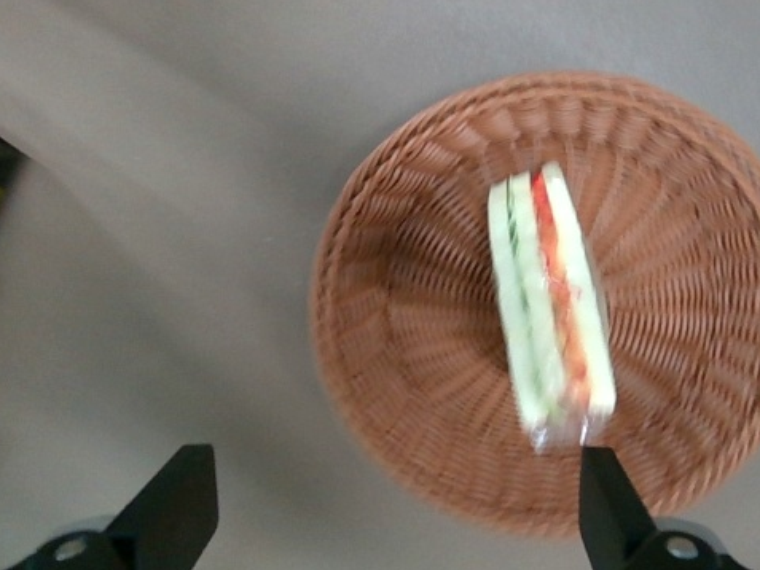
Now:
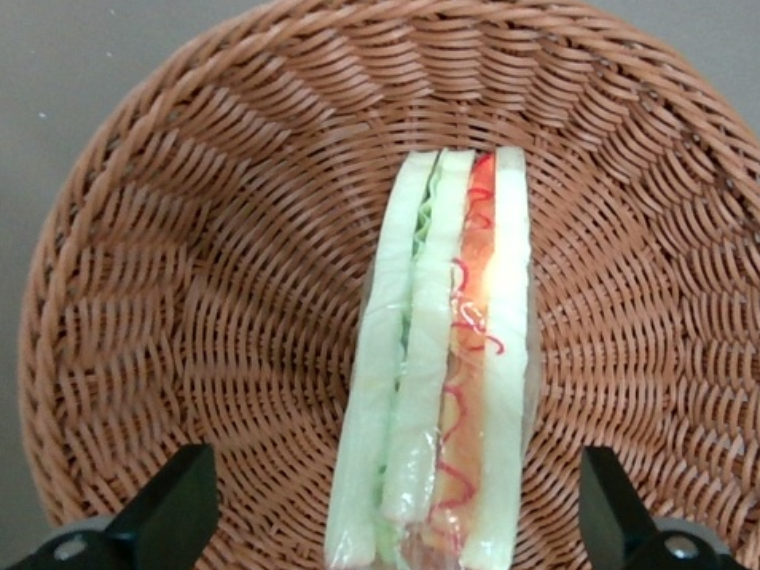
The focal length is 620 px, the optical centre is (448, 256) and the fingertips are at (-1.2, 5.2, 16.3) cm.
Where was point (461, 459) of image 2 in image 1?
[574, 358]
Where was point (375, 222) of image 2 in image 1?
[483, 234]
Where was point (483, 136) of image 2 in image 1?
[531, 155]
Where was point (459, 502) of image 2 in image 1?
[579, 380]
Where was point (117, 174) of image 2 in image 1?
[338, 263]
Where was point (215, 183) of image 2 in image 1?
[384, 244]
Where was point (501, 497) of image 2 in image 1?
[600, 371]
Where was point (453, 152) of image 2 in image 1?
[516, 176]
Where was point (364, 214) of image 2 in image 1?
[475, 231]
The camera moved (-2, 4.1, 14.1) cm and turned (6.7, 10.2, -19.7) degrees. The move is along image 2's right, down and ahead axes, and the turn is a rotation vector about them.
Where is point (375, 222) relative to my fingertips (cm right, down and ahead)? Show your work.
Same point in image 1: (483, 234)
Lens distortion: small
Corrected for the turn = (483, 234) rotated by (-6.7, -10.2, 19.7) degrees = (367, 300)
Disparity in y = 300 − 222 = 78 px
Pixels from centre = 300 − 256 = 44 px
Depth = (focal length × move down − pixels from centre × move ahead) / disparity = (620 × 4.1 − 44 × 14.1) / 78 = (2542 − 620.4) / 78 = 1921.6 / 78 = 24.6 cm
Right of the camera = (x − centre x) × depth / focal length = (375 − 448) × 24.6 / 620 = -2.9 cm
Down from the camera = (y − centre y) × depth / focal length = (222 − 256) × 24.6 / 620 = -1.3 cm
From the fingertips = (right, down, depth) − fingertips = (-2.9, -1.3, 24.6) − (-1.2, 5.2, 16.3) = (-1.7, -6.5, 8.3) cm
If I closed now, would that point be between the fingertips? no
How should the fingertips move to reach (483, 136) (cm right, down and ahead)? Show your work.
Same point in image 1: (531, 155)
Lens distortion: small
Corrected for the turn = (531, 155) rotated by (-6.7, -10.2, 19.7) degrees = (438, 242)
Disparity in y = 242 − 136 = 106 px
Pixels from centre = 242 − 256 = -14 px
Depth = (focal length × move down − pixels from centre × move ahead) / disparity = (620 × 4.1 − (-14) × 14.1) / 106 = (2542 − (-197.4)) / 106 = 2739.4 / 106 = 25.8 cm
Right of the camera = (x − centre x) × depth / focal length = (483 − 448) × 25.8 / 620 = 1.5 cm
Down from the camera = (y − centre y) × depth / focal length = (136 − 256) × 25.8 / 620 = -5.0 cm
From the fingertips = (right, down, depth) − fingertips = (1.5, -5.0, 25.8) − (-1.2, 5.2, 16.3) = (2.7, -10.2, 9.5) cm
If I closed now, would that point be between the fingertips? no
